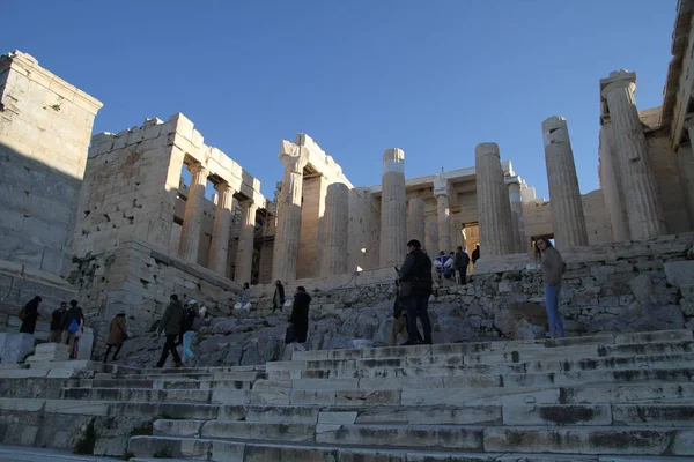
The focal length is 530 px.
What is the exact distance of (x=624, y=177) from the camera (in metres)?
17.1

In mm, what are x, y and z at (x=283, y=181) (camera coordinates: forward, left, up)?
(23625, 2789, 2175)

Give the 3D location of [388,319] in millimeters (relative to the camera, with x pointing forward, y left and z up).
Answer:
(12016, -924, -1991)

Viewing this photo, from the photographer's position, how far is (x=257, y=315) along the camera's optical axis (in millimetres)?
16547

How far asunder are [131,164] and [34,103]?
948cm

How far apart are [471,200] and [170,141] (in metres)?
15.9

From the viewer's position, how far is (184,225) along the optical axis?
22109 millimetres

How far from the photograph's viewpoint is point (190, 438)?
4.81 m

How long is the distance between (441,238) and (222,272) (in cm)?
1019

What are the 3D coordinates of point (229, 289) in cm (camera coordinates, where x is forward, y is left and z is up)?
(2003, 440, -219)

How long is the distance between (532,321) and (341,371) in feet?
20.6

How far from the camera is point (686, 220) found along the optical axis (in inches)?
722

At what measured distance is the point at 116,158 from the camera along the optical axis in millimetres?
22422

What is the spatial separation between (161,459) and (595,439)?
3.42 meters

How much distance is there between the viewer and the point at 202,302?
18.3m

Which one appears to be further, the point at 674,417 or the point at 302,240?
the point at 302,240

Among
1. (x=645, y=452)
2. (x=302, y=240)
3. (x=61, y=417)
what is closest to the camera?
(x=645, y=452)

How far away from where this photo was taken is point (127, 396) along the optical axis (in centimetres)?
651

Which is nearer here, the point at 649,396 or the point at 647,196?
the point at 649,396

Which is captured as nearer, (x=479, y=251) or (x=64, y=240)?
(x=64, y=240)

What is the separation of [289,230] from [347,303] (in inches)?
312

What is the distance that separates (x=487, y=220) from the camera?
60.8 feet

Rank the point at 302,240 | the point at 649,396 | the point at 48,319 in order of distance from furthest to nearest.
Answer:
the point at 302,240 → the point at 48,319 → the point at 649,396
